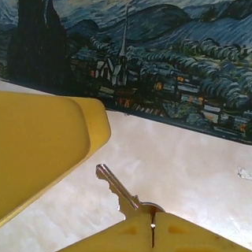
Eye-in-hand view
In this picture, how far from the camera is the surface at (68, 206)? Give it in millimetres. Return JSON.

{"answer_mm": 269}

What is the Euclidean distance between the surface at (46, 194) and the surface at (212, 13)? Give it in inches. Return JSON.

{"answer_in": 8.9}

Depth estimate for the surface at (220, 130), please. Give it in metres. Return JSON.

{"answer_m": 0.114}

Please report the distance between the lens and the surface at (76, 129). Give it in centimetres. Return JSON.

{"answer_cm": 8.1}

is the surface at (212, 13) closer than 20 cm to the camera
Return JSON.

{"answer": true}

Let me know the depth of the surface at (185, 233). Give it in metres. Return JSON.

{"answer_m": 0.077}

